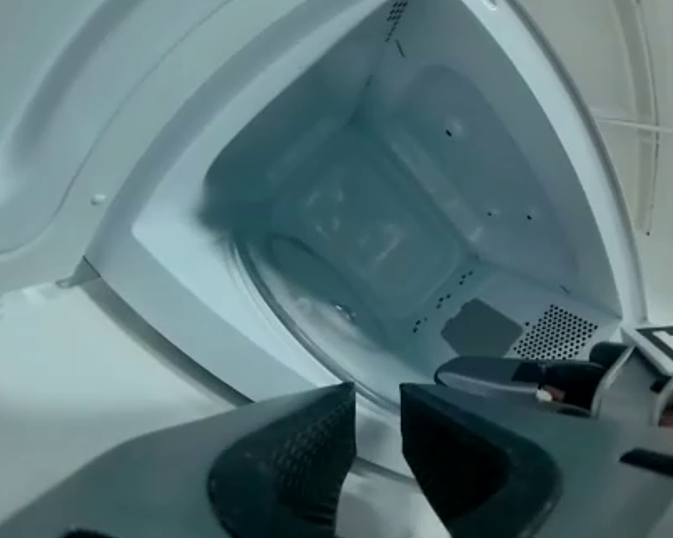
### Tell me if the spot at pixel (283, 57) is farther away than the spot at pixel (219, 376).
Nope.

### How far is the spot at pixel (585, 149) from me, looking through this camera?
Around 0.089 m.

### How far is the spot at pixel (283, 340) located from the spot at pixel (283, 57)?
Around 0.126 m.

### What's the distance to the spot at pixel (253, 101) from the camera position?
Around 0.095 m.

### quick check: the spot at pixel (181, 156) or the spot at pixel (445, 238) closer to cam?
The spot at pixel (181, 156).

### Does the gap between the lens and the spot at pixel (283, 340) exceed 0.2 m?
Nope.

